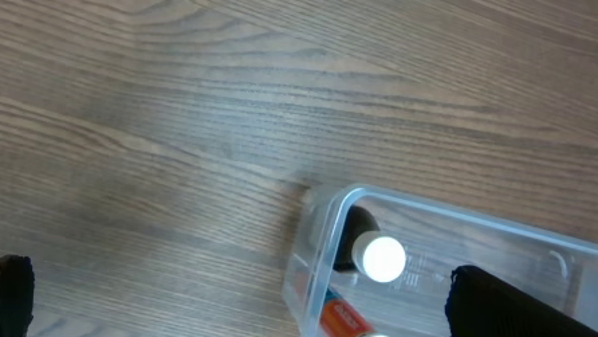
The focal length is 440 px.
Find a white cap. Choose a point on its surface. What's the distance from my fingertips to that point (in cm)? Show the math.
Where the fingertips would meet: at (235, 281), depth ≈ 9.5 cm
White cap: at (378, 254), depth ≈ 28.0 cm
Forward = object depth - fingertip depth = 28.0 - 9.5 = 18.5 cm
Right of the fingertips ≈ 9.1 cm
Down from the fingertips ≈ 4.8 cm
Distance = √(forward² + right² + down²) = √(18.5² + 9.1² + 4.8²) = 21.2 cm
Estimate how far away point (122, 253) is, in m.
0.364
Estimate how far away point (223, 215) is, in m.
0.379
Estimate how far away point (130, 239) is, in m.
0.365
